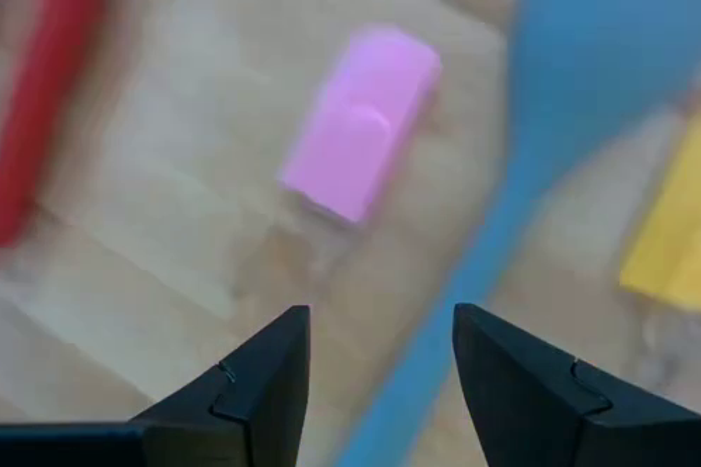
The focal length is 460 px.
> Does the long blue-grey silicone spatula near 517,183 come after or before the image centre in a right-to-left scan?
Before
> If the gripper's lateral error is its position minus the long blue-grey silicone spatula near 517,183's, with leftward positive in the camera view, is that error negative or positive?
Positive
